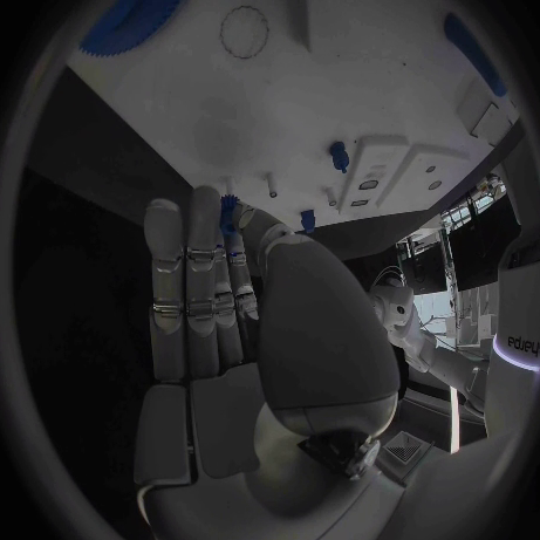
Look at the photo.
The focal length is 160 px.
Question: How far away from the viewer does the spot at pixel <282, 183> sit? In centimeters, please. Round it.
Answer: 16 cm

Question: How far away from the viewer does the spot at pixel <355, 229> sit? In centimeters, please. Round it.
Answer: 31 cm

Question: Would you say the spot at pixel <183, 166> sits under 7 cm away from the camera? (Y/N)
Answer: N

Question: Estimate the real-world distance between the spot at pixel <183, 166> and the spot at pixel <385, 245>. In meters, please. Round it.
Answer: 0.62 m

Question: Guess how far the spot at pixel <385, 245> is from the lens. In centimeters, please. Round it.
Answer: 48 cm

